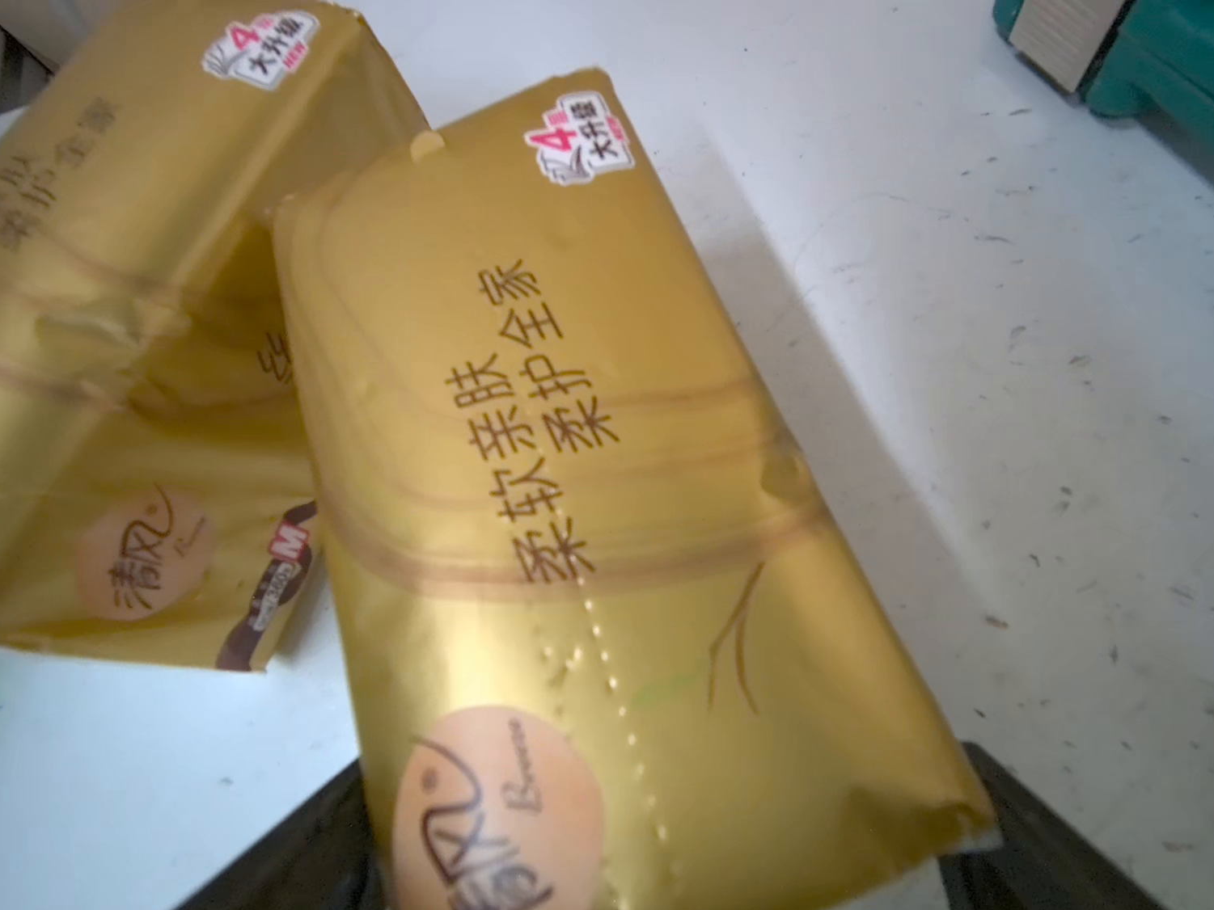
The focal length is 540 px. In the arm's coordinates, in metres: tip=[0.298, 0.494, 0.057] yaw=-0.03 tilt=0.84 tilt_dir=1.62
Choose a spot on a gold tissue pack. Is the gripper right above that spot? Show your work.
Gold tissue pack: pixel (583, 503)
Spot straight below the gripper: (656, 785)
Error right in the image ≈ -0.008 m
Error up in the image ≈ 0.038 m
Image right, in the arm's axes = (cos(yaw), sin(yaw)) = (cos(-0.03), sin(-0.03)) = (1.000, -0.030)
Image up, in the arm's axes = (-sin(yaw), cos(yaw)) = (0.030, 1.000)
Move = error right * image right + error up * image up = -0.008 * (1.000, -0.030) + 0.038 * (0.030, 1.000) = (-0.007, 0.038) m
New position = tip + move = (0.298, 0.494) + (-0.007, 0.038) = (0.291, 0.532) m
Length of the move = sqrt((-0.007)^2 + 0.038^2) = 0.039 m
Lined up (within 0.02 m)? 0.039 >= 0.02, so no
